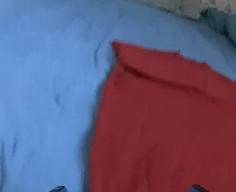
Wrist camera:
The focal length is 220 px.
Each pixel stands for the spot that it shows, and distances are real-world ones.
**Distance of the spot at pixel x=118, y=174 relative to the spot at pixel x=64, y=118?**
4.3 in

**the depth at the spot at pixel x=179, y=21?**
43.9 in

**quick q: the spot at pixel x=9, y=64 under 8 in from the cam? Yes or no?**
No

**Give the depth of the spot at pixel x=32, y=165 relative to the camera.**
8.7 in

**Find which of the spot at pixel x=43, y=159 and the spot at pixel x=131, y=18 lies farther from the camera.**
The spot at pixel x=131, y=18

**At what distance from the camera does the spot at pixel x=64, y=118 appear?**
11.5 in

